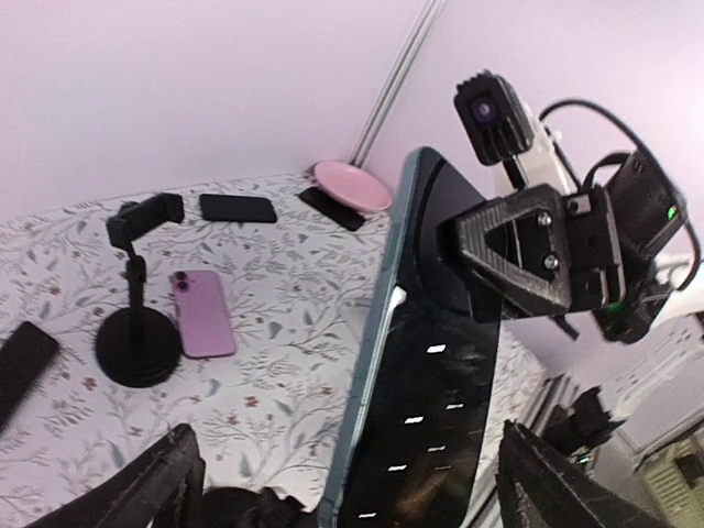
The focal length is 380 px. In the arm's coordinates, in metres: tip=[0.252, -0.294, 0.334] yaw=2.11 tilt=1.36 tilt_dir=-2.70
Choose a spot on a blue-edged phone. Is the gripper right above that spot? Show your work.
Blue-edged phone: pixel (414, 420)
Going straight down, the gripper lands at: (344, 453)
Gap right in the image ~ 0.023 m
Gap up in the image ~ 0.014 m
Image right, in the arm's axes = (cos(yaw), sin(yaw)) = (cos(2.11), sin(2.11)) = (-0.513, 0.858)
Image up, in the arm's axes = (-sin(yaw), cos(yaw)) = (-0.858, -0.513)
Move = gap right * image right + gap up * image up = 0.023 * (-0.513, 0.858) + 0.014 * (-0.858, -0.513) = (-0.024, 0.013) m
Goal = tip + move = (0.252, -0.294) + (-0.024, 0.013) = (0.228, -0.281) m
Distance to move = sqrt((-0.024)**2 + 0.013**2) = 0.027 m
Lined up (within 0.02 m)? 0.027 >= 0.02, so no
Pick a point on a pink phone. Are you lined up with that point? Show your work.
Pink phone: pixel (201, 307)
Going straight down, the gripper lands at: (344, 453)
Gap right in the image ~ -0.076 m
Gap up in the image ~ 0.295 m
Image right, in the arm's axes = (cos(yaw), sin(yaw)) = (cos(2.11), sin(2.11)) = (-0.513, 0.858)
Image up, in the arm's axes = (-sin(yaw), cos(yaw)) = (-0.858, -0.513)
Move = gap right * image right + gap up * image up = -0.076 * (-0.513, 0.858) + 0.295 * (-0.858, -0.513) = (-0.214, -0.217) m
Goal = tip + move = (0.252, -0.294) + (-0.214, -0.217) = (0.038, -0.511) m
Distance to move = sqrt((-0.214)**2 + (-0.217)**2) = 0.305 m
Lined up (within 0.02 m)? 0.305 >= 0.02, so no
